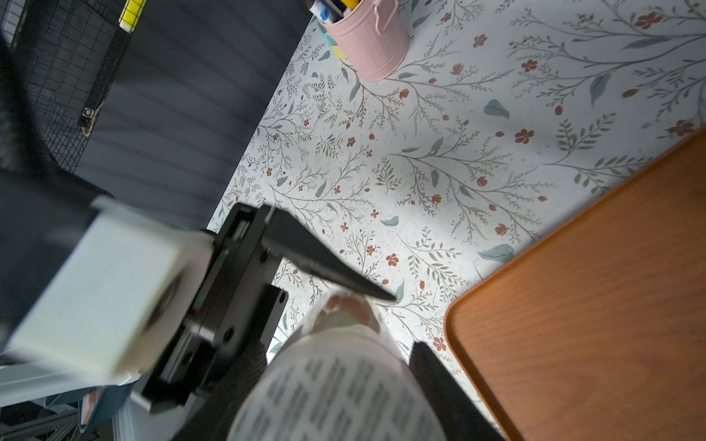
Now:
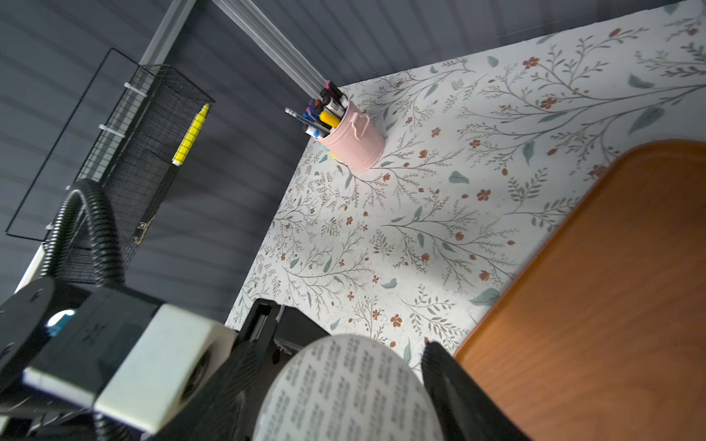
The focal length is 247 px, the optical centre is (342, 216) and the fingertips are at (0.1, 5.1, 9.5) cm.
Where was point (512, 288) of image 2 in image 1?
[532, 249]
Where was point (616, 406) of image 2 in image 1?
[606, 374]
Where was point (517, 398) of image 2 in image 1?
[506, 350]
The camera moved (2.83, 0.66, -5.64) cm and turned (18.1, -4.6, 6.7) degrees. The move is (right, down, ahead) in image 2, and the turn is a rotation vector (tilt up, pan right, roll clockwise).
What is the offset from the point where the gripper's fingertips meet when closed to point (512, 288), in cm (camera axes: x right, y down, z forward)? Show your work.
Same point in image 1: (532, 249)
Lens distortion: small
Corrected for the turn = (532, 249) rotated by (-18.1, 4.6, -6.7) degrees = (593, 312)
Parallax in x = 593 − 512 = 81 px
Pixels from centre = 593 − 342 = 251 px
Depth = (focal length × move right − pixels from centre × move ahead) ÷ parallax = (247 × 2.83 − 251 × (-5.64)) ÷ 81 = (699.01 − (-1415.64)) ÷ 81 = 2114.65 ÷ 81 = 26.1 cm
Right of the camera ≈ 18.0 cm
Down from the camera ≈ 7.1 cm
Offset = (right, down, depth) − fingertips = (18.0, 7.1, 26.1) − (0.1, 5.1, 9.5) = (17.9, 2.0, 16.6) cm
Between the fingers? no
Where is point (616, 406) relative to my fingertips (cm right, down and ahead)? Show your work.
Same point in image 1: (606, 374)
Lens distortion: small
Corrected for the turn = (606, 374) rotated by (-18.1, 4.6, -6.7) degrees = (784, 496)
Parallax in x = 784 − 616 = 168 px
Pixels from centre = 784 − 342 = 442 px
Depth = (focal length × move right − pixels from centre × move ahead) ÷ parallax = (247 × 2.83 − 442 × (-5.64)) ÷ 168 = (699.01 − (-2492.88)) ÷ 168 = 3191.89 ÷ 168 = 19.0 cm
Right of the camera ≈ 21.2 cm
Down from the camera ≈ 13.6 cm
Offset = (right, down, depth) − fingertips = (21.2, 13.6, 19.0) − (0.1, 5.1, 9.5) = (21.1, 8.5, 9.5) cm
Between the fingers? no
